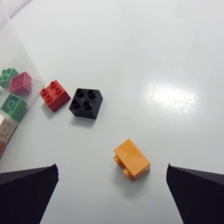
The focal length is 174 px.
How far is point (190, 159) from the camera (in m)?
0.17
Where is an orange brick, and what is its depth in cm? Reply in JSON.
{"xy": [131, 159], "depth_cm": 15.4}
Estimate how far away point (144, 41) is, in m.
0.26
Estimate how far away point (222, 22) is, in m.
0.25
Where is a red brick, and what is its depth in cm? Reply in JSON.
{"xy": [54, 93], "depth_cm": 22.4}
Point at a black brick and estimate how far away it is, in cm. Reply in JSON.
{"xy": [86, 102], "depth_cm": 20.5}
